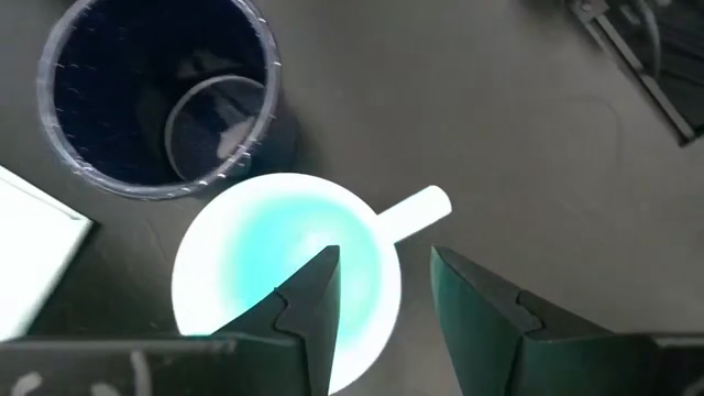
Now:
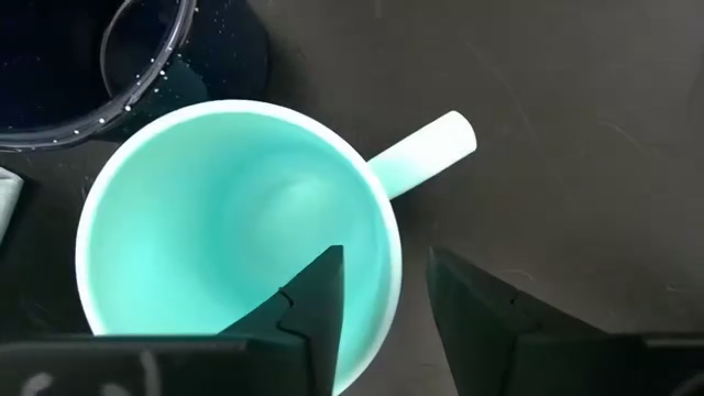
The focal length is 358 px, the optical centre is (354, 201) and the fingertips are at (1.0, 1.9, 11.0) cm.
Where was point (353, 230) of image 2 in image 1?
[358, 270]
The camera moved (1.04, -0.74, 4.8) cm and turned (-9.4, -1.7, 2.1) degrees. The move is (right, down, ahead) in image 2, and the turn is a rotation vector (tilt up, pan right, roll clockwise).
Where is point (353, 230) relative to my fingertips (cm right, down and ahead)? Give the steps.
Match in image 1: (358, 270)
Lens distortion: small
With the camera's turn undone = (358, 270) rotated by (9.4, 1.7, -2.1) degrees = (370, 210)
Shift in y = 210 - 230 = -20 px
Pixels from centre = 210 - 201 = 9 px
Depth = (focal length * move down - pixels from centre * move ahead) / shift = (358 * (-0.74) - 9 * 4.8) / (-20) = (-264.92 - 43.2) / (-20) = -308.12 / (-20) = 15.4 cm
Right of the camera = (x - centre x) * depth / focal length = (353 - 354) * 15.4 / 358 = 0.0 cm
Down from the camera = (y - centre y) * depth / focal length = (230 - 201) * 15.4 / 358 = 1.2 cm
From the fingertips = (right, down, depth) - fingertips = (0.0, 1.2, 15.4) - (1.0, 1.9, 11.0) = (-1.0, -0.7, 4.4) cm
Would closing now pinch that exact spot? no
